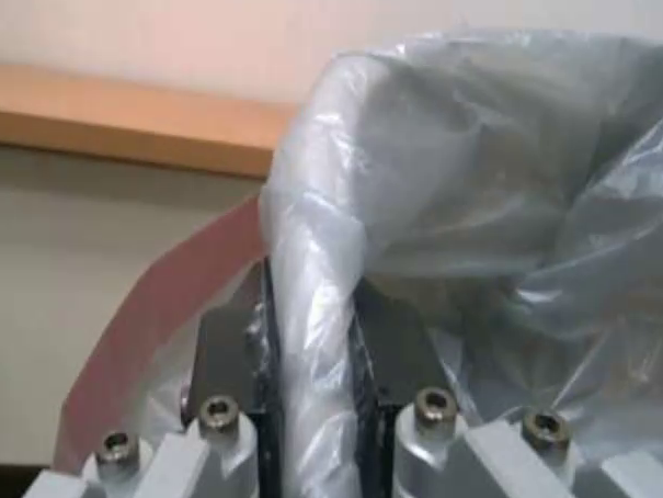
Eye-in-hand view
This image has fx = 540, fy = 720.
Relative to the camera, pixel <604, 129> sits at a depth of 0.181 meters.
Comparing how far pixel <563, 441> and pixel <410, 328> are from the camera, the farther is pixel <410, 328>.
Measured in 3D, the distance from pixel <206, 370> to pixel <563, 441> is 0.066 meters.
The distance from pixel <283, 258> to pixel <58, 13> is 0.522 meters.
The image puts pixel <58, 13> at a depth of 0.532 meters.
Of pixel <283, 258> and pixel <206, 370>, the lower depth value goes to pixel <206, 370>.
